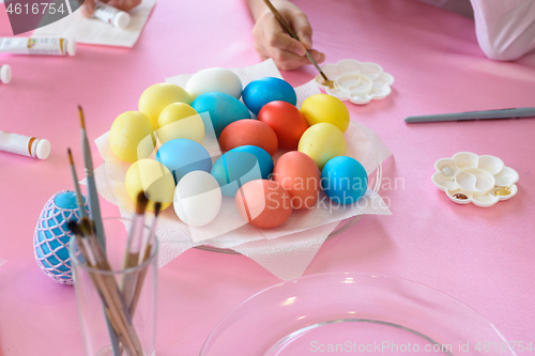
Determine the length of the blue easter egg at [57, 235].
67 mm
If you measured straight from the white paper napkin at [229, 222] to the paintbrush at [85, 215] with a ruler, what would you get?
199 mm
